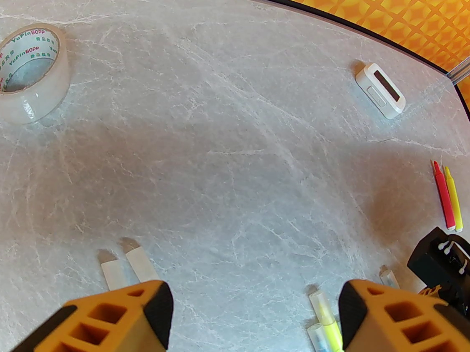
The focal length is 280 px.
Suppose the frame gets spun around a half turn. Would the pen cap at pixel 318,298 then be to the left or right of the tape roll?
Left
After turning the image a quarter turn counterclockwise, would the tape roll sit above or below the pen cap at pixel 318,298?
Below
